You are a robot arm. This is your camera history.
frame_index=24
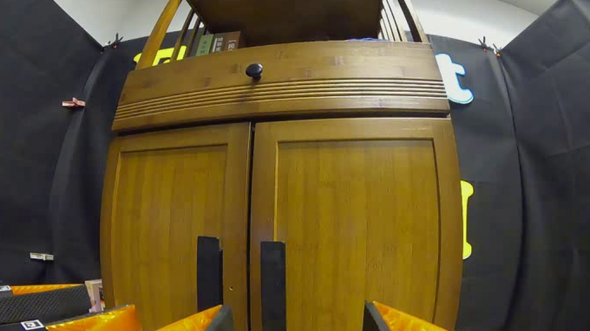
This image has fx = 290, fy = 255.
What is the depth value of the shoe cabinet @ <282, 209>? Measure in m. around 0.348 metres
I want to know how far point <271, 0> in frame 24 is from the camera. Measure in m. around 0.699 metres
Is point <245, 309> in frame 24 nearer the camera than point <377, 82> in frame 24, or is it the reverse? point <245, 309> in frame 24
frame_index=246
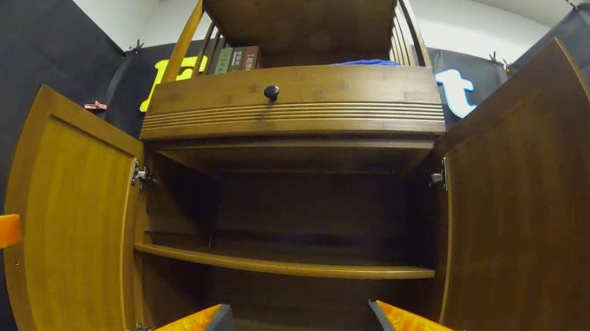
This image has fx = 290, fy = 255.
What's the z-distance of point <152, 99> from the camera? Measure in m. around 0.517 metres
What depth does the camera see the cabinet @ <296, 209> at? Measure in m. around 0.732 metres
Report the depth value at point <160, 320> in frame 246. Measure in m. around 0.474 metres
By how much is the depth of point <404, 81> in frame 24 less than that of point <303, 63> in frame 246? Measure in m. 0.553 metres
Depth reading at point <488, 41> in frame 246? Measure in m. around 1.390 metres
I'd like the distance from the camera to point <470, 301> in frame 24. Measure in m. around 0.750 metres
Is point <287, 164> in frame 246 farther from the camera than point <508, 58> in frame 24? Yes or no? no
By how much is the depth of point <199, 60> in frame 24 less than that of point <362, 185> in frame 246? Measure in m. 0.290 metres
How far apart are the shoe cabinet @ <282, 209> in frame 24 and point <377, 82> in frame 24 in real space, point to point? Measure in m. around 0.243 metres
